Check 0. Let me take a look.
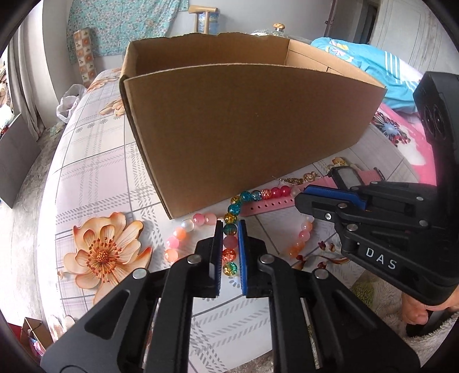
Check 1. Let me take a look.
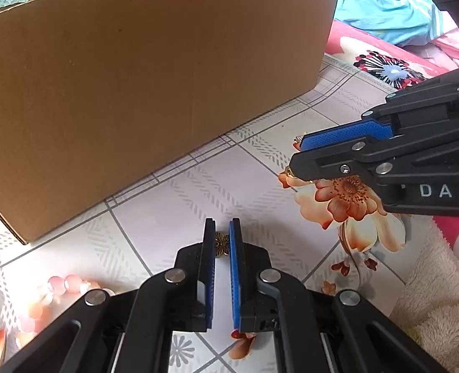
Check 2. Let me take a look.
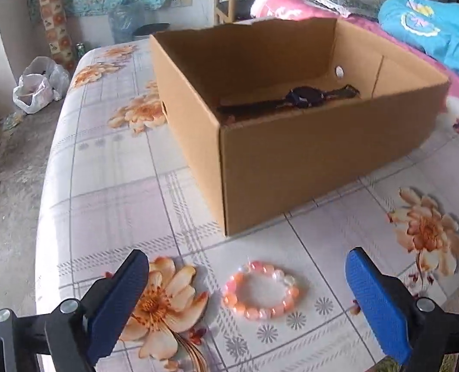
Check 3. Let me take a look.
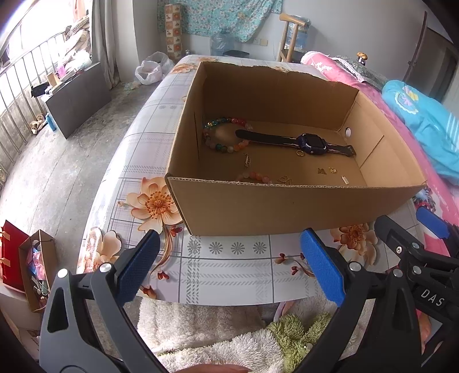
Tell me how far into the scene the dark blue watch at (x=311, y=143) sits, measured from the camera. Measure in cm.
26.9
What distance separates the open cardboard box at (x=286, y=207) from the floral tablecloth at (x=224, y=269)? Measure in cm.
9.8
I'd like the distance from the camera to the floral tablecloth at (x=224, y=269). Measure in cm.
17.1
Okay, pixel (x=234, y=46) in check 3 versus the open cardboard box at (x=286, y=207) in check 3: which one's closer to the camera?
open cardboard box at (x=286, y=207) in check 3
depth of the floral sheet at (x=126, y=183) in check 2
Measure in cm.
26.2
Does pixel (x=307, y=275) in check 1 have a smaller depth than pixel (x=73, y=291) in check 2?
Yes
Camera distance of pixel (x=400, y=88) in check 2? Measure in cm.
29.1
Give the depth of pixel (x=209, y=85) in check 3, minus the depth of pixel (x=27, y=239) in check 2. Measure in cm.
-46.8
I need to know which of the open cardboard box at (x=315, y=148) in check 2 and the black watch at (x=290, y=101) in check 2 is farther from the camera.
black watch
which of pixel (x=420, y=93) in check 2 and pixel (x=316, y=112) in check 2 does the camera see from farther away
pixel (x=420, y=93) in check 2
